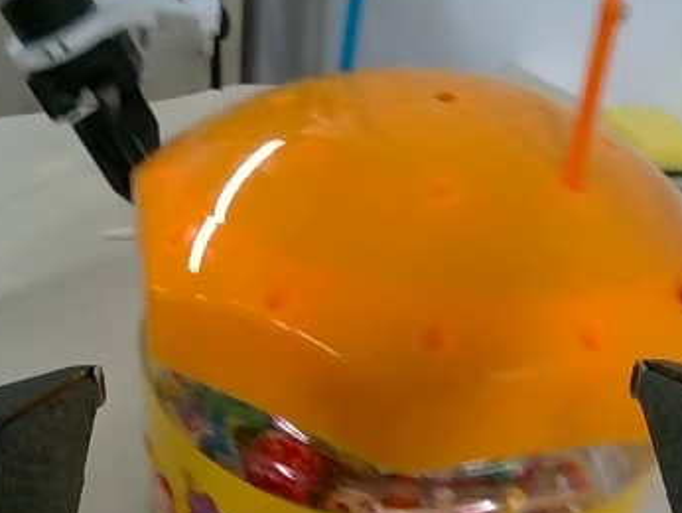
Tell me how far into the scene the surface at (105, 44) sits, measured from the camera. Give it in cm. The surface at (105, 44) sits about 38.7 centimetres away.
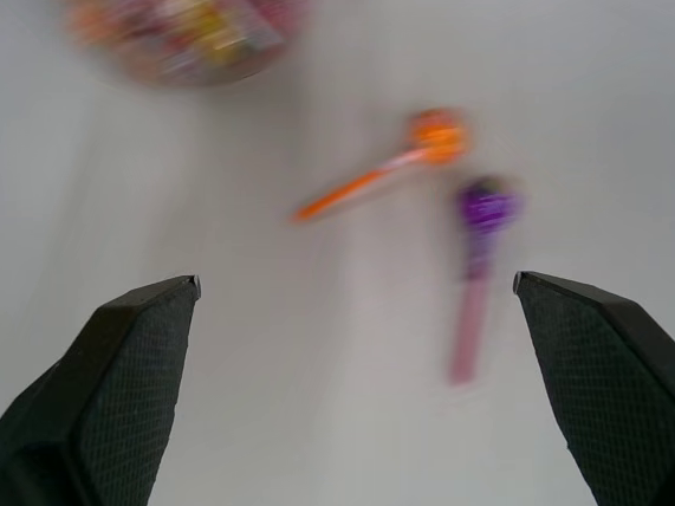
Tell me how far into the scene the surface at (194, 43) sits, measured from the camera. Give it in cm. The surface at (194, 43) sits about 21.4 centimetres away.
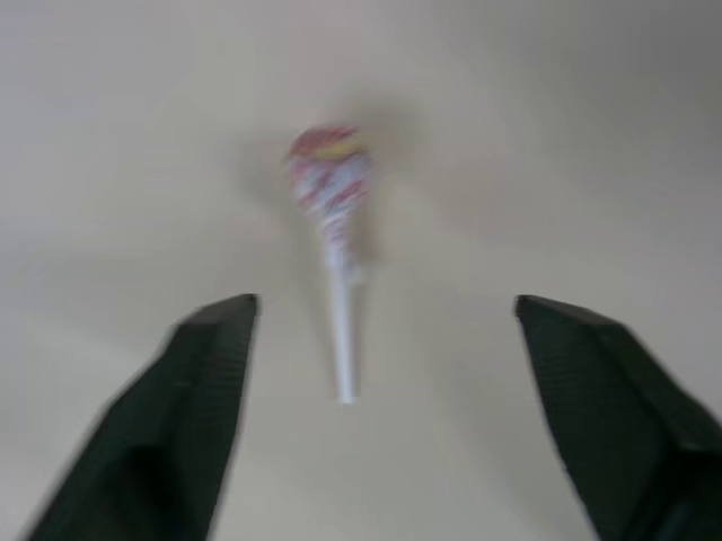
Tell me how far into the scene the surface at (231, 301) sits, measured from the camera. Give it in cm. The surface at (231, 301) sits about 9.4 centimetres away.
